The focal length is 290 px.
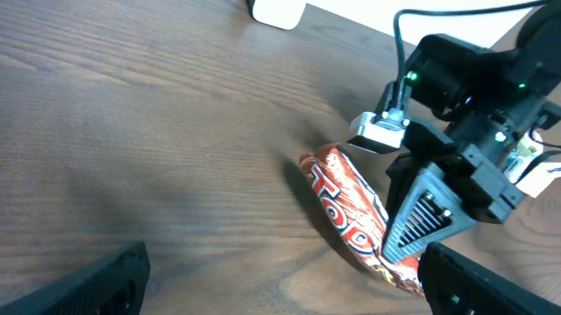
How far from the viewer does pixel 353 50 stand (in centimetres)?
59.5

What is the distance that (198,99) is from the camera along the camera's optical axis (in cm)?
32.0

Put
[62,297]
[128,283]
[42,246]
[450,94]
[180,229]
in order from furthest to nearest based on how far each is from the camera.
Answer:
1. [450,94]
2. [180,229]
3. [42,246]
4. [128,283]
5. [62,297]

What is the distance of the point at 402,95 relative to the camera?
0.840 ft

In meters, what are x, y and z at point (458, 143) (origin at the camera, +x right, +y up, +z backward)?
(0.138, 0.012, -0.222)

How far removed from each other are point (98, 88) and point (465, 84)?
13.64 inches

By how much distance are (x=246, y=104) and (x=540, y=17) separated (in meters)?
0.278

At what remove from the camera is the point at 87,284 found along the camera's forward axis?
0.221ft

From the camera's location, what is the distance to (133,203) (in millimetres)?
227

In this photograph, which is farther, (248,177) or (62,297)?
(248,177)

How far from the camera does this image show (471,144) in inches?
8.44

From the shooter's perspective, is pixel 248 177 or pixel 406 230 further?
pixel 248 177

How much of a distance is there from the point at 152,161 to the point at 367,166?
27.5 centimetres

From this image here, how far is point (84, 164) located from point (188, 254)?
0.110 metres

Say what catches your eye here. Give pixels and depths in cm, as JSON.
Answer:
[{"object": "packet", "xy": [344, 200], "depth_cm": 24.3}]

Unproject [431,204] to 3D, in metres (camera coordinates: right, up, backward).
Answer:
(0.122, -0.038, -0.231)

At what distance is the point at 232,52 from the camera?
39.6 centimetres

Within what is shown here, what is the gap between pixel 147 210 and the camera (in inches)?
9.03
